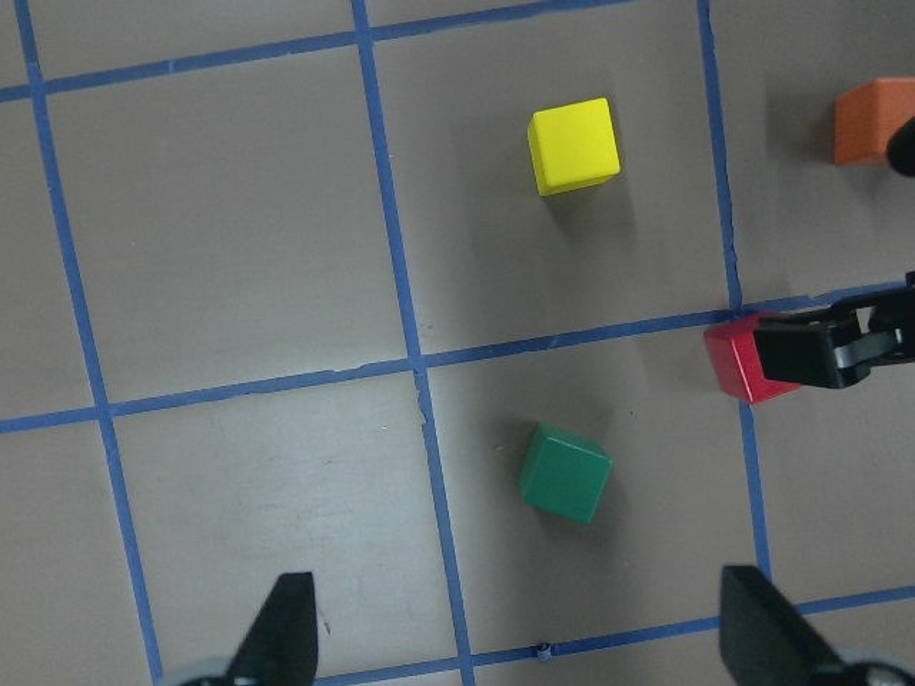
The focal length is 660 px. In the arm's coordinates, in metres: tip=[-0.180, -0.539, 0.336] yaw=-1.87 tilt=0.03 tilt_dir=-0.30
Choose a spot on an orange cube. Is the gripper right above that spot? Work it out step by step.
Orange cube: at (872, 110)
Where the gripper would land: (478, 385)
Gap right in the picture ≈ 0.263 m
Gap up in the picture ≈ 0.190 m
Picture right, in the arm's axes = (cos(yaw), sin(yaw)) = (cos(-1.87), sin(-1.87)) = (-0.295, -0.956)
Picture up, in the arm's axes = (-sin(yaw), cos(yaw)) = (0.956, -0.295)
Move = gap right · picture right + gap up · picture up = 0.263 · (-0.295, -0.956) + 0.190 · (0.956, -0.295) = (0.104, -0.307) m
Goal = tip + move = (-0.180, -0.539) + (0.104, -0.307) = (-0.076, -0.846) m
Distance to move = √(0.104² + (-0.307)²) = 0.324 m
Lined up (within 0.02 m)? 0.324 ≥ 0.02, so no
